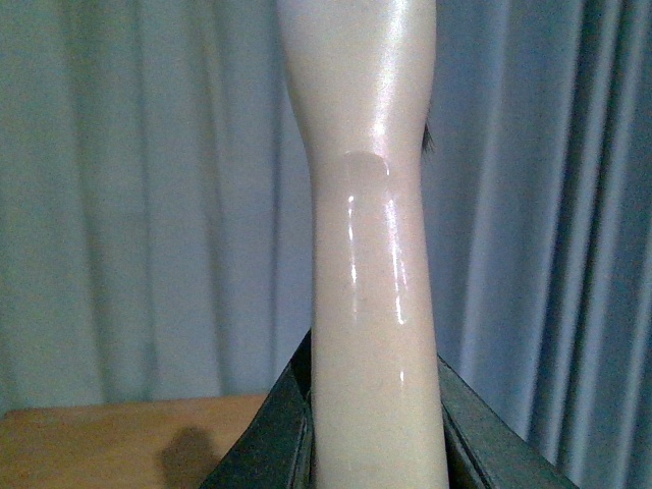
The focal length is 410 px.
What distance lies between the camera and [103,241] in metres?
0.602

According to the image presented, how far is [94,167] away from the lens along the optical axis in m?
0.575

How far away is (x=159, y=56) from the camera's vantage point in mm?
558

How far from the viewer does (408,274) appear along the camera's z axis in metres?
0.075

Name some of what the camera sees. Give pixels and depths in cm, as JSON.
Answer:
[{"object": "glossy cream handle", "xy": [366, 255], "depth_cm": 7.5}]

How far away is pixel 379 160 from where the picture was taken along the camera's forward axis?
3.16 inches

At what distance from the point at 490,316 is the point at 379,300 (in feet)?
2.448

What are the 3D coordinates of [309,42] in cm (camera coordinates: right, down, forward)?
(-0.4, -4.6, 8.9)

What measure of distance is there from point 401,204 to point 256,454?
0.050 metres

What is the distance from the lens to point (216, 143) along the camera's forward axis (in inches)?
23.60

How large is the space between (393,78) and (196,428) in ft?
2.143

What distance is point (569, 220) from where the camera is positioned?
0.701 metres

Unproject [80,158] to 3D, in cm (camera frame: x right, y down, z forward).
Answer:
(-34.6, -12.9, 56.9)

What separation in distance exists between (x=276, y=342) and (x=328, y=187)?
63.6cm

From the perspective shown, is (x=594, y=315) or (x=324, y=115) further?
(x=594, y=315)

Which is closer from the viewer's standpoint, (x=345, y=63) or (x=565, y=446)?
(x=345, y=63)

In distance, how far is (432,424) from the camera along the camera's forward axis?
69 millimetres
